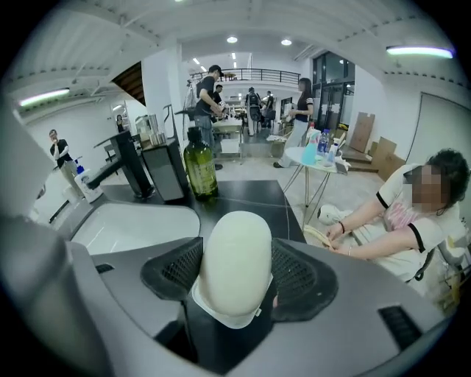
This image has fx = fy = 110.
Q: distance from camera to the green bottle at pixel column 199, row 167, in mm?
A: 211
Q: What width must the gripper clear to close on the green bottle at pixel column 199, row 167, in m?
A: 0.057
